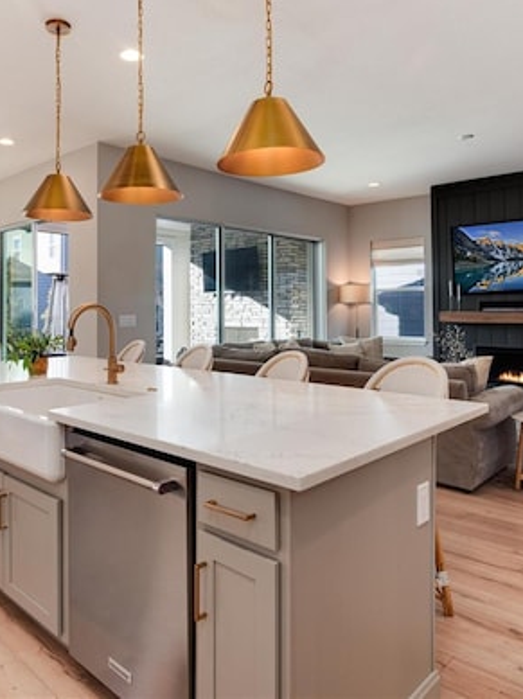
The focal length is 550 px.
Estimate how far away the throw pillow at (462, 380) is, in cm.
373.3
